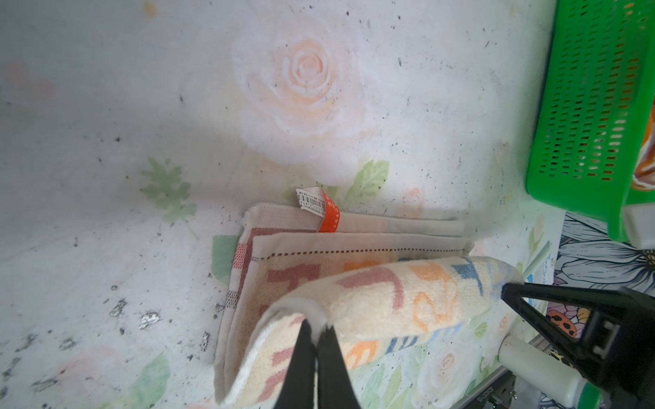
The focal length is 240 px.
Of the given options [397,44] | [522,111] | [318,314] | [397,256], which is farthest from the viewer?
[522,111]

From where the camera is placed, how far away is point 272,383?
163mm

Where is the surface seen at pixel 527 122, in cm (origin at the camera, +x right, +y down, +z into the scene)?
(27.3, -10.5, 33.4)

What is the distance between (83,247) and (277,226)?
0.320 feet

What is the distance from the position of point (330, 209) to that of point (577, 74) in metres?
0.359

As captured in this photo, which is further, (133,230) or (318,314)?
(133,230)

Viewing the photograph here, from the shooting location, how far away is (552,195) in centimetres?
33.1

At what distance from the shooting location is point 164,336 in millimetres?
136

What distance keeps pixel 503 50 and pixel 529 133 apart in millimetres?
129

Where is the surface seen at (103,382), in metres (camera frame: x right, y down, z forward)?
(-0.121, 0.090, 0.124)

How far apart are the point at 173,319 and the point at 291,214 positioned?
91 mm

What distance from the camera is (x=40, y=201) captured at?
10.0 cm

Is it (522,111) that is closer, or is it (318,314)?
(318,314)

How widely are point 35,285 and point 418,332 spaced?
208 mm

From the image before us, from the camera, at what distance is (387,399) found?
26.8cm

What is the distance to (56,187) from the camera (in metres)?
0.102

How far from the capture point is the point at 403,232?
0.752 feet

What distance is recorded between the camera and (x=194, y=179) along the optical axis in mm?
131

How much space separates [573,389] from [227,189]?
19.87 inches

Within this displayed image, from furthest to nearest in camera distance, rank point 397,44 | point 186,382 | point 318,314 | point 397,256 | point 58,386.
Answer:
1. point 397,256
2. point 397,44
3. point 186,382
4. point 58,386
5. point 318,314

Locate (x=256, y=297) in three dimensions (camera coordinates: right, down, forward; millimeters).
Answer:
(-47, 57, 155)

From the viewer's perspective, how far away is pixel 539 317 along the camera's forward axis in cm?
22.6
